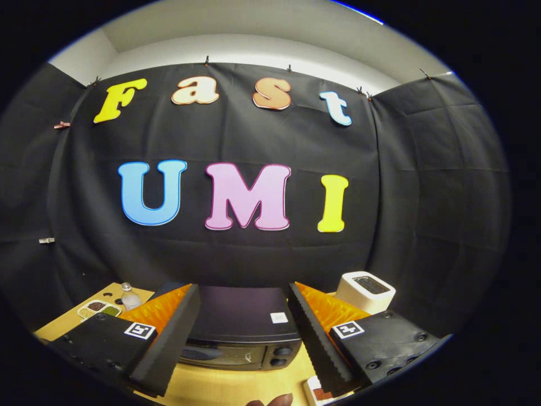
Measured from the camera, point [178, 111] is 69.8 cm away.
Measured from the camera, point [200, 123] is 72.6 cm away.
Measured from the camera, point [293, 333] is 24.1 cm away.
Measured from the camera, point [190, 113] is 71.3 cm away.
